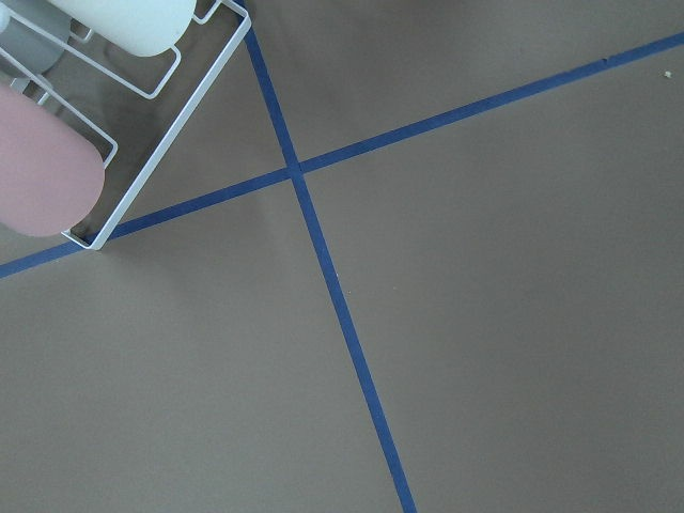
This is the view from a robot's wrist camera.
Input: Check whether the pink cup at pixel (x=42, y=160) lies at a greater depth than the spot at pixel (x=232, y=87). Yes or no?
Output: no
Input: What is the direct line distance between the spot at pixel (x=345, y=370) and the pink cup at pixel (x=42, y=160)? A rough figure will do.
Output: 251 millimetres
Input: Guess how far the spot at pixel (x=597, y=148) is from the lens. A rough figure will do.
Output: 396 millimetres
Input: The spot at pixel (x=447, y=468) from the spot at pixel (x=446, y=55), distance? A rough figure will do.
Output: 327 millimetres
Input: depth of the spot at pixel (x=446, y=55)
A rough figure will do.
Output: 402 millimetres
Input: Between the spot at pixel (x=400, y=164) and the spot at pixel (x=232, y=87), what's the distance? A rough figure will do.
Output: 150 millimetres
